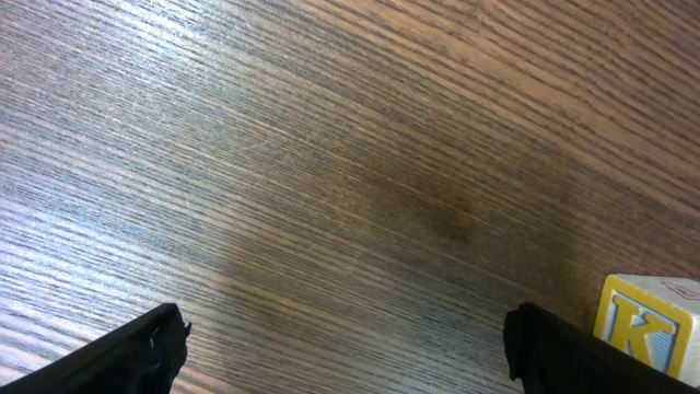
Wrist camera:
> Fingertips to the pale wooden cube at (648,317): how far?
9.0 centimeters from the fingertips.
